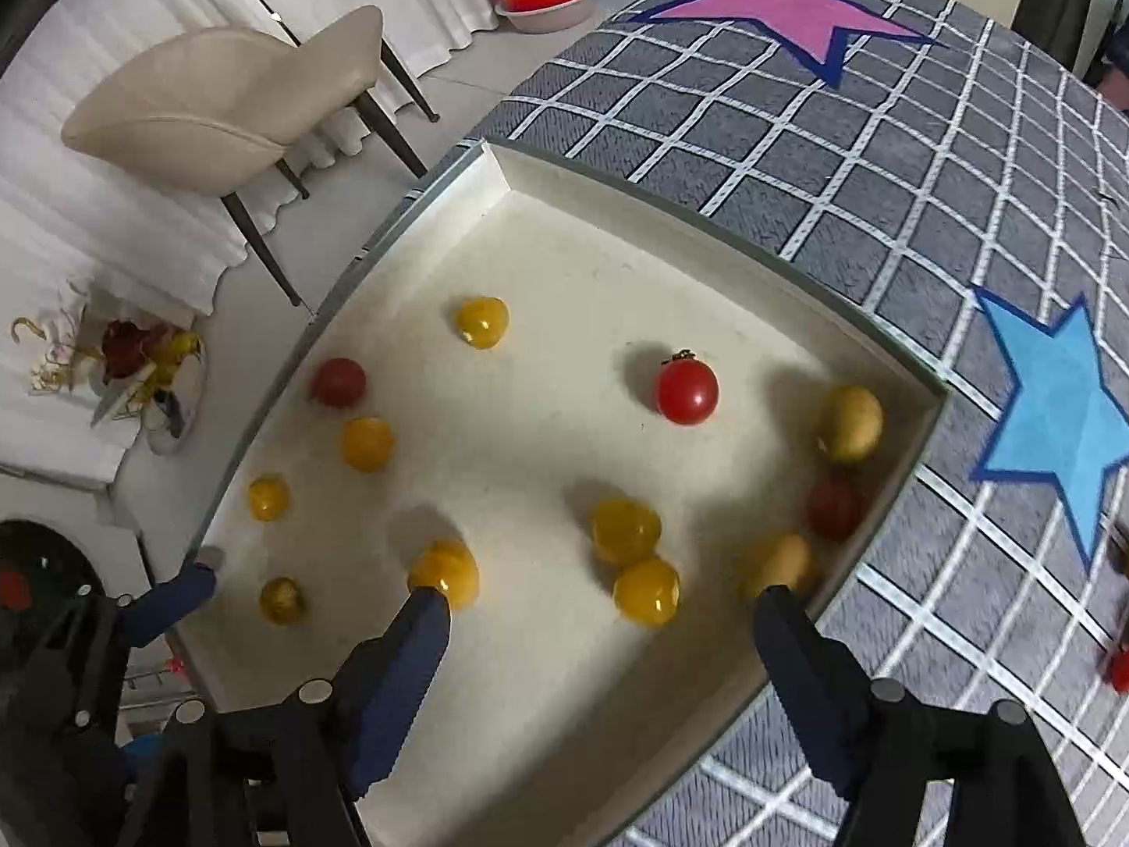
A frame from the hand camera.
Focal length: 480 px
Q1. how wide the red tomato at (687, 391) is?
A1. 2.1 centimeters

Q2. camera to the red tomato at (687, 391) distance pls
A2. 14.6 centimeters

